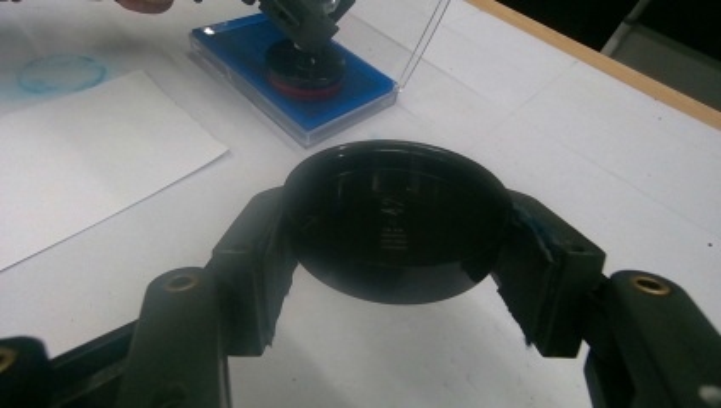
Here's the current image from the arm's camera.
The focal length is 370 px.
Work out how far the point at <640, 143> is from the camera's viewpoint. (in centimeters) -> 29.6 cm
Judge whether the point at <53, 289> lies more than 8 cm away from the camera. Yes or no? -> Yes
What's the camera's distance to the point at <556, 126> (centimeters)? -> 29.3 cm
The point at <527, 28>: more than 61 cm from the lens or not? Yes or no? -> No
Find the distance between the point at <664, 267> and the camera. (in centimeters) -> 21.6 cm
